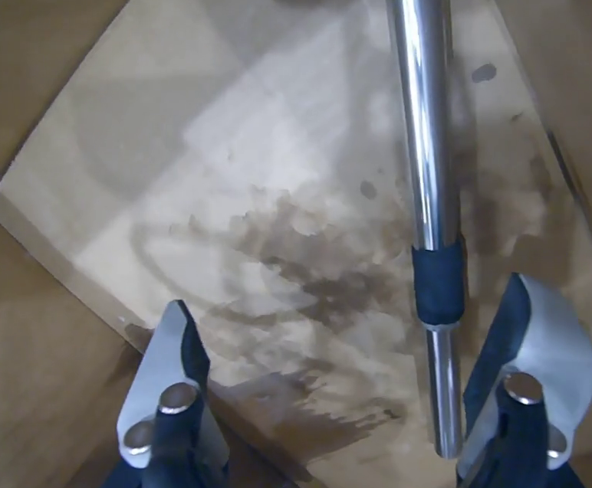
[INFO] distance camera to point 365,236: 6.1 inches
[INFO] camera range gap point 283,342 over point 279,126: 1.7 inches
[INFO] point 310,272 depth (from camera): 6.7 inches
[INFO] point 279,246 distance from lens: 6.6 inches
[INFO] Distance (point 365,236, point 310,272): 1.2 inches
